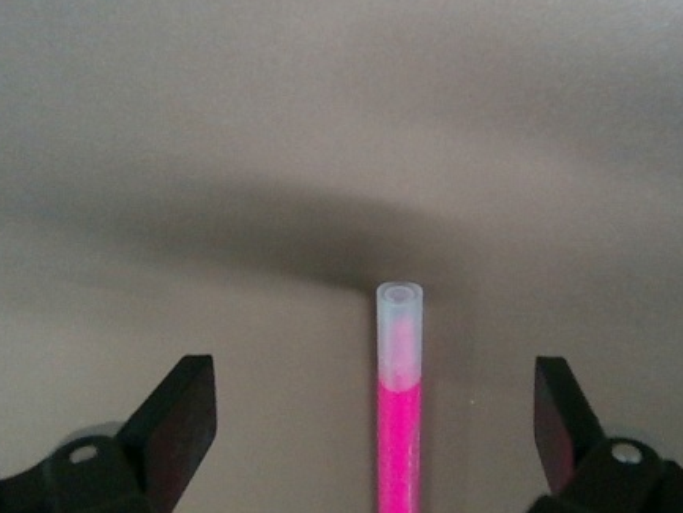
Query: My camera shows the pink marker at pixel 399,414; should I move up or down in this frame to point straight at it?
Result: down
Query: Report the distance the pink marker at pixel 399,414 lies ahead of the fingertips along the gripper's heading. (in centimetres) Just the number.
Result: 5.2
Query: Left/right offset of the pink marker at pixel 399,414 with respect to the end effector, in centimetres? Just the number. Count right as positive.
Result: +0.5
